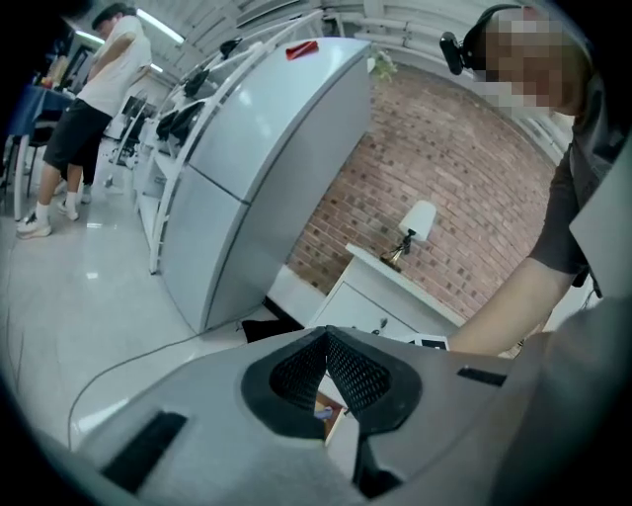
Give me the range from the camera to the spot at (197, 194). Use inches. I'd estimate 18.9 inches.
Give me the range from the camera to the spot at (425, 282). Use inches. I'd estimate 31.2 inches.
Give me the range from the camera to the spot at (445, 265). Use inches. I'd estimate 29.5 inches.
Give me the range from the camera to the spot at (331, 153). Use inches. I'd estimate 26.3 inches.
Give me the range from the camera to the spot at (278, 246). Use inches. I'd estimate 31.4 inches.
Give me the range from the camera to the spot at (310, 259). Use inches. I'd estimate 39.9 inches.
